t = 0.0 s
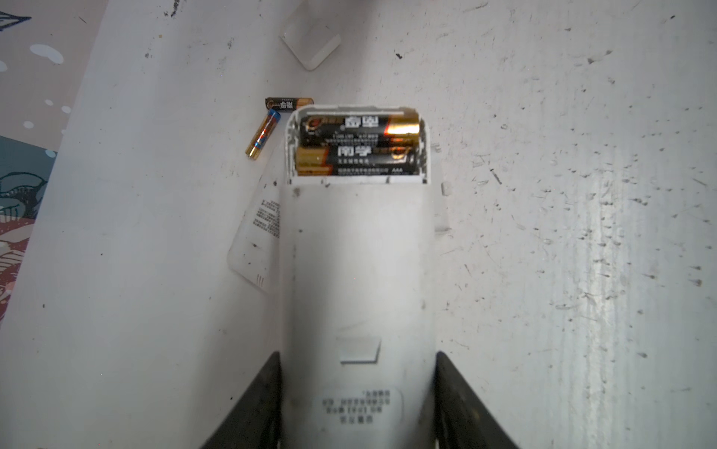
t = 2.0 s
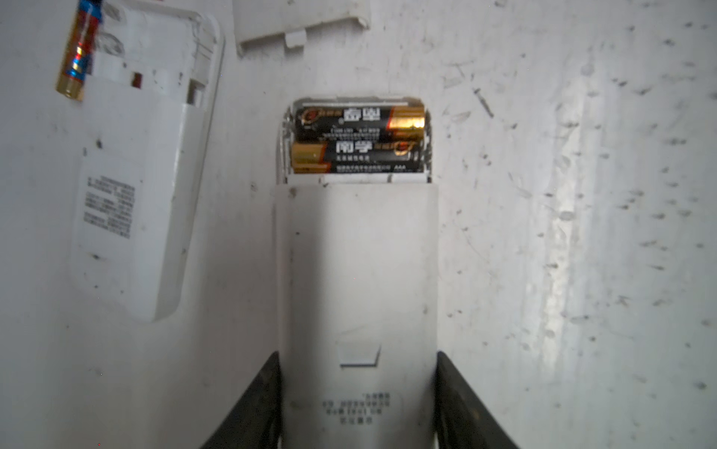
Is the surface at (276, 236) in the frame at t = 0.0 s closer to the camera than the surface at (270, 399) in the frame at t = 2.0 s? nope
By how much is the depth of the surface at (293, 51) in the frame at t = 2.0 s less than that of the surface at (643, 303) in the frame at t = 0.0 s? 2.7 cm
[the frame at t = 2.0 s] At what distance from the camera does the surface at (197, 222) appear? 11.7 cm
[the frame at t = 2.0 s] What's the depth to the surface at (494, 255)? 9.0 cm
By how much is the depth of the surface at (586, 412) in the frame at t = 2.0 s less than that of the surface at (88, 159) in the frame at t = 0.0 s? 20.8 cm
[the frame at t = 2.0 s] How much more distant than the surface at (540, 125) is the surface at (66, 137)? 4.8 cm
